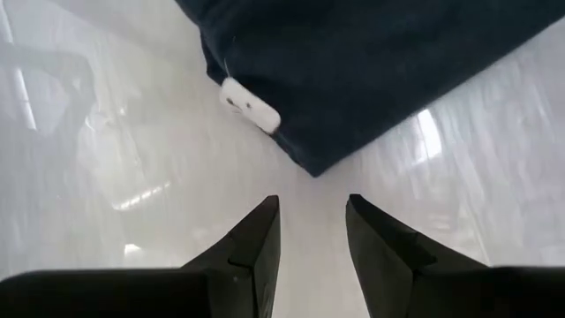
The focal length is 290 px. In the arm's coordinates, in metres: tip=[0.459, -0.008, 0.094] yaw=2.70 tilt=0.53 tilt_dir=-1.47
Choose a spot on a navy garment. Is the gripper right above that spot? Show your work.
Navy garment: at (348, 62)
Where the gripper would land: (337, 199)
Offset right in the image: about 0.012 m
Offset up in the image: about 0.072 m
Image right, in the arm's axes = (cos(yaw), sin(yaw)) = (cos(2.70), sin(2.70)) = (-0.904, 0.427)
Image up, in the arm's axes = (-sin(yaw), cos(yaw)) = (-0.427, -0.904)
Move = offset right * image right + offset up * image up = 0.012 * (-0.904, 0.427) + 0.072 * (-0.427, -0.904) = (-0.042, -0.060) m
Target = tip + move = (0.459, -0.008) + (-0.042, -0.060) = (0.417, -0.068) m
Distance to move = sqrt((-0.042)^2 + (-0.060)^2) = 0.073 m
Lined up (within 0.02 m)? 0.073 >= 0.02, so no
